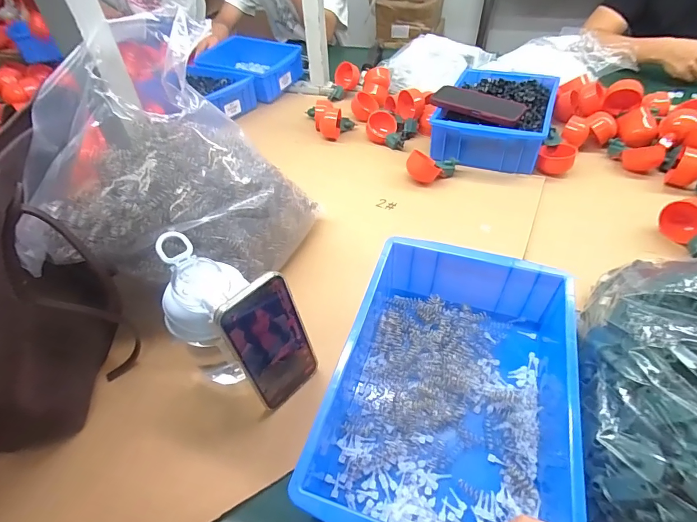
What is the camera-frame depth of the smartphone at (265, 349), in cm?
38.2
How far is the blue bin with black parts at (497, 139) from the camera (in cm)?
79.4
